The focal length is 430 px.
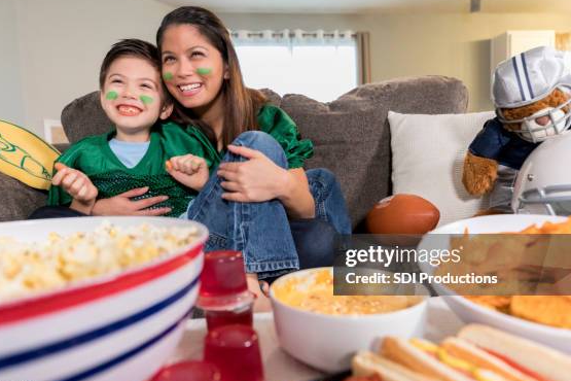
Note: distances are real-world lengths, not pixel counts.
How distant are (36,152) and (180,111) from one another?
0.45 meters

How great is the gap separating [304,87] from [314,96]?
0.16 metres

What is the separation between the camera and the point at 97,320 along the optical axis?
27 cm

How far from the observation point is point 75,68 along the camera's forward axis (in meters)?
3.31

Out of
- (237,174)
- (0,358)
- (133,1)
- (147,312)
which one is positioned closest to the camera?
(0,358)

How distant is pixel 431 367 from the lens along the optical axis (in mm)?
338

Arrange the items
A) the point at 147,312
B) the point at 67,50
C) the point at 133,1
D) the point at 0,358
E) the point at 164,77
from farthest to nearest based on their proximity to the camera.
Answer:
the point at 133,1 > the point at 67,50 > the point at 164,77 > the point at 147,312 > the point at 0,358

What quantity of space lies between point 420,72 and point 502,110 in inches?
180

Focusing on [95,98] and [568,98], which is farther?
[95,98]

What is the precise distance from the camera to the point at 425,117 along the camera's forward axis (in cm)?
156

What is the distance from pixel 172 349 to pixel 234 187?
63cm

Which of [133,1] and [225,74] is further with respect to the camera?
[133,1]

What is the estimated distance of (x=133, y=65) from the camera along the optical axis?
122cm

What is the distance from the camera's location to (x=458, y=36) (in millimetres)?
5367

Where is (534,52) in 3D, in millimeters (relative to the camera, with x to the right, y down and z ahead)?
(568, -315, 1006)

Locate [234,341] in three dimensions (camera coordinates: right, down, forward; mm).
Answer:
(-47, 137, 392)

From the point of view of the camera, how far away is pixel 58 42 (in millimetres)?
3159

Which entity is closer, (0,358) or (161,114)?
(0,358)

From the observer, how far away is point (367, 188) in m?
1.62

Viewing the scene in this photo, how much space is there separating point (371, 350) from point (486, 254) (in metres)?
0.23

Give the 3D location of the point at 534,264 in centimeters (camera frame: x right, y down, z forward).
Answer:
(28, 8, 49)

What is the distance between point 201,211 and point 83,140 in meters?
0.54

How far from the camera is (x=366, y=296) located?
19.4 inches
